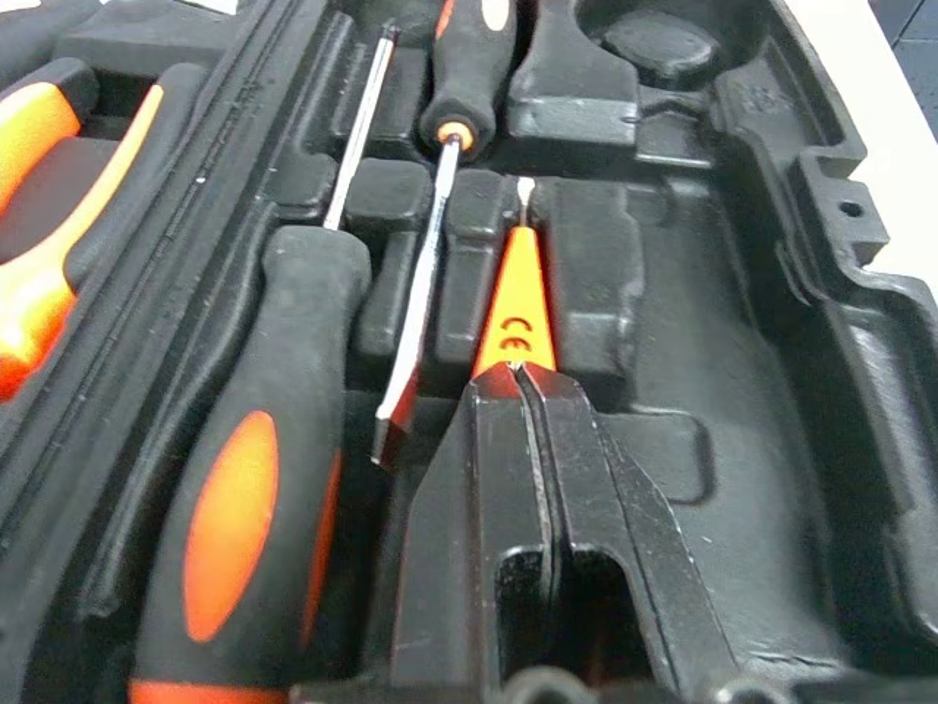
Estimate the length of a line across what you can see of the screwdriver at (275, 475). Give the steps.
Real span ≈ 2.4 cm
Edges: (190, 455), (337, 491)
Span in pixels = √((337 − 190)² + (491 − 455)²) = 151 px
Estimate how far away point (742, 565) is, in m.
0.102
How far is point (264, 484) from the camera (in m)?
0.087
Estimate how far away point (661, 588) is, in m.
0.068
